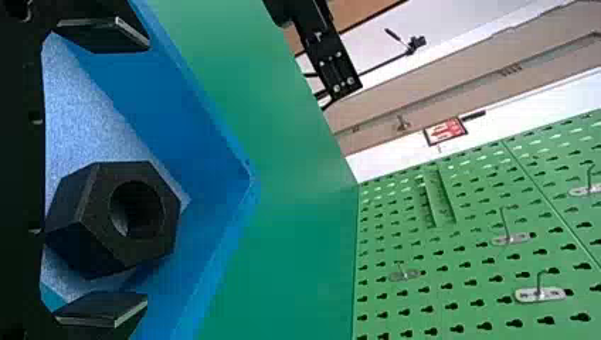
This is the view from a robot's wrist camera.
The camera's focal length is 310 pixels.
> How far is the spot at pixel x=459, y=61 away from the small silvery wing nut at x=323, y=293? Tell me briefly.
I can't spot any small silvery wing nut.
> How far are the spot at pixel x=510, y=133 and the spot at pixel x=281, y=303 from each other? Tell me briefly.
The distance is about 114.9 cm.
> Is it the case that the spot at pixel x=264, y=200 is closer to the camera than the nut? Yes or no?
No.
